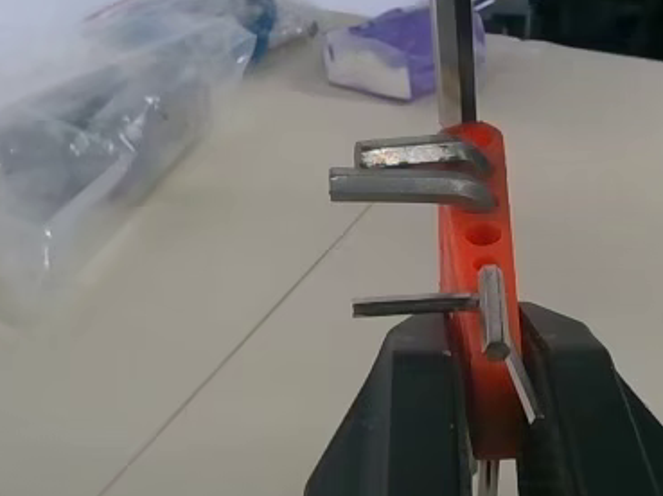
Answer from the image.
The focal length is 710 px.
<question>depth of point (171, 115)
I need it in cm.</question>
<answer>That's 48.5 centimeters.</answer>
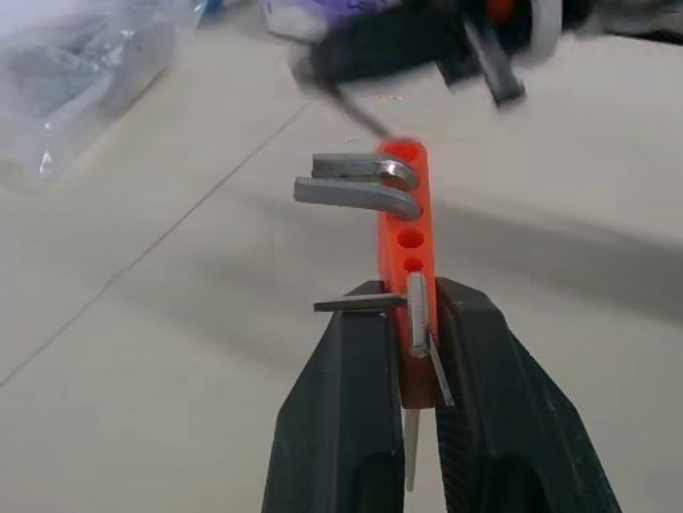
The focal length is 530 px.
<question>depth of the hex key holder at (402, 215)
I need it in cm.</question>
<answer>That's 9.4 centimeters.</answer>
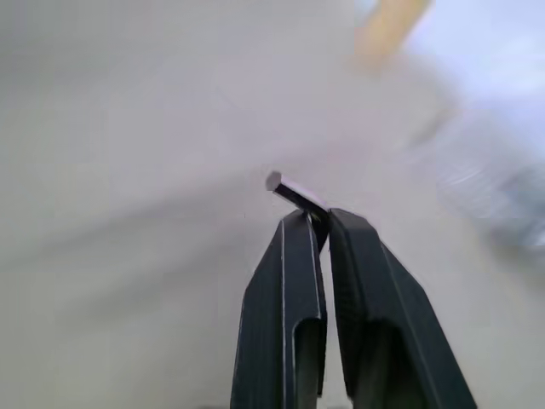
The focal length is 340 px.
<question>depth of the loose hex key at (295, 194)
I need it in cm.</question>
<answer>That's 9.0 centimeters.</answer>
